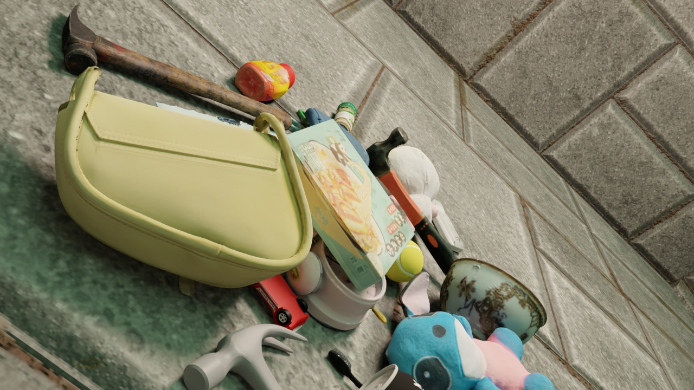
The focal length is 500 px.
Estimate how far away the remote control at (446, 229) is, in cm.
101.9
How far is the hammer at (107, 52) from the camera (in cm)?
69.4
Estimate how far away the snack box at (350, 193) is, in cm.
61.3
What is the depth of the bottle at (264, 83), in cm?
85.9
